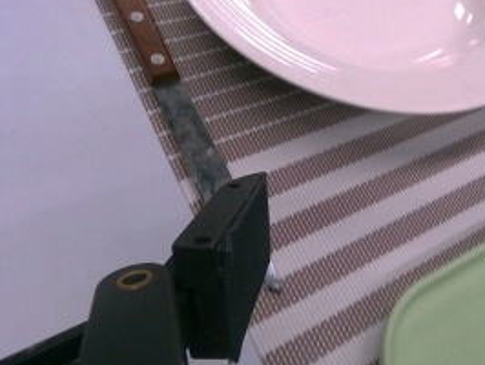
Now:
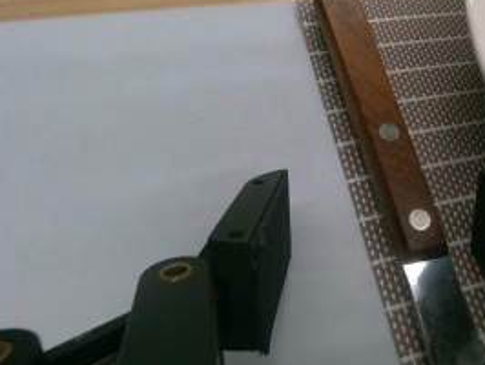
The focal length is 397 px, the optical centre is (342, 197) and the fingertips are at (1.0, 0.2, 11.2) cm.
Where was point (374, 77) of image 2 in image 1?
out of view
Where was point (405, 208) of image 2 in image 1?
[148, 53]
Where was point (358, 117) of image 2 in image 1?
[119, 13]
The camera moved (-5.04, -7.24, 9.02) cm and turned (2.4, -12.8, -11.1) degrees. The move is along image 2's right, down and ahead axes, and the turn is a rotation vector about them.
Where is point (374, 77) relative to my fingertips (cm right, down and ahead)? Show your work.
Match in image 1: out of view, so can't triangulate
Depth ≈ 12.7 cm
Right of the camera = (x - centre x) · depth / focal length = (374 - 342) · 12.7 / 397 = 1.0 cm
Down from the camera = (y - centre y) · depth / focal length = (77 - 197) · 12.7 / 397 = -3.8 cm
Offset = (right, down, depth) - fingertips = (1.0, -3.8, 12.7) - (1.0, 0.2, 11.2) = (0.0, -4.0, 1.5) cm
Is that point where the fingertips would close? no
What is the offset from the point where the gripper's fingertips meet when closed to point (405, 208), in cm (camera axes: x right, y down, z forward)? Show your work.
Match in image 1: (148, 53)
Lens distortion: small
With the camera's turn undone = (148, 53) rotated by (-2.4, 12.8, 11.1) degrees = (276, 57)
Shift in y = 57 - 208 = -151 px
Pixels from centre = 57 - 197 = -140 px
Depth = (focal length · move down - pixels from centre · move ahead) / shift = (397 · (-7.24) - (-140) · 9.02) / (-151) = (-2874.28 - (-1262.8)) / (-151) = -1611.48 / (-151) = 10.7 cm
Right of the camera = (x - centre x) · depth / focal length = (405 - 342) · 10.7 / 397 = 1.7 cm
Down from the camera = (y - centre y) · depth / focal length = (208 - 197) · 10.7 / 397 = 0.3 cm
Offset = (right, down, depth) - fingertips = (1.7, 0.3, 10.7) - (1.0, 0.2, 11.2) = (0.7, 0.1, -0.5) cm
Is that point where the fingertips would close? yes
